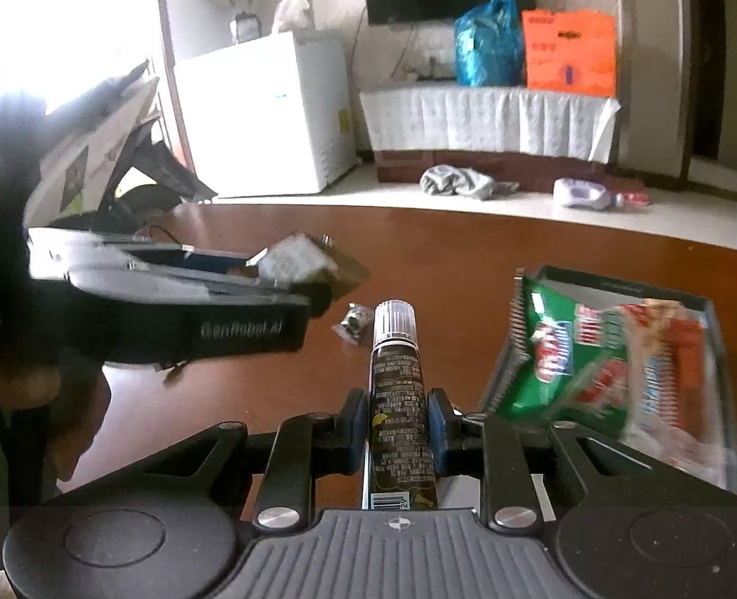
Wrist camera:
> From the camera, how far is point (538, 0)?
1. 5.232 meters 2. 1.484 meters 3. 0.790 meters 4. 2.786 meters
2. 1.484 meters
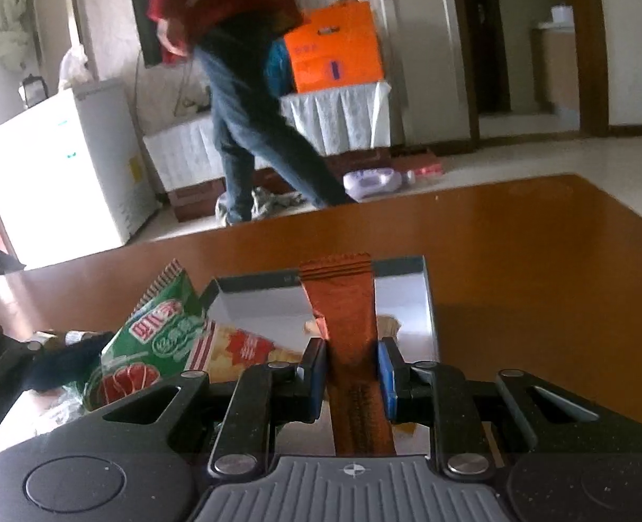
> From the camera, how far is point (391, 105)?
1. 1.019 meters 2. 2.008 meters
2. 2.008 meters
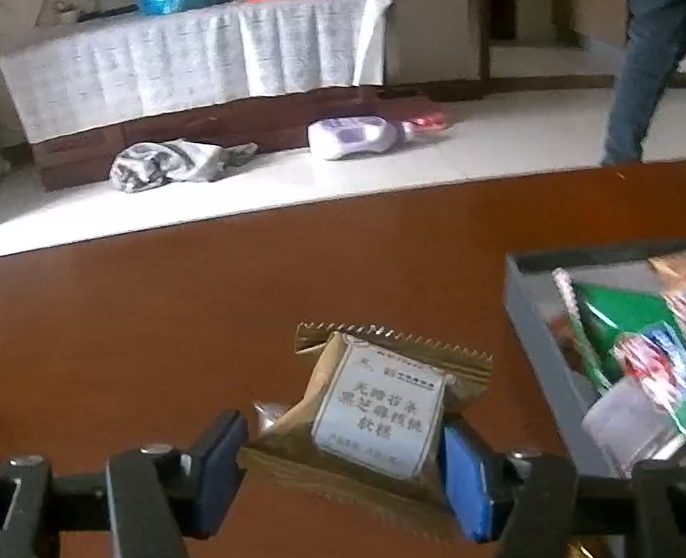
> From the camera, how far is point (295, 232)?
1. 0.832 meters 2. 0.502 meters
2. 0.502 meters
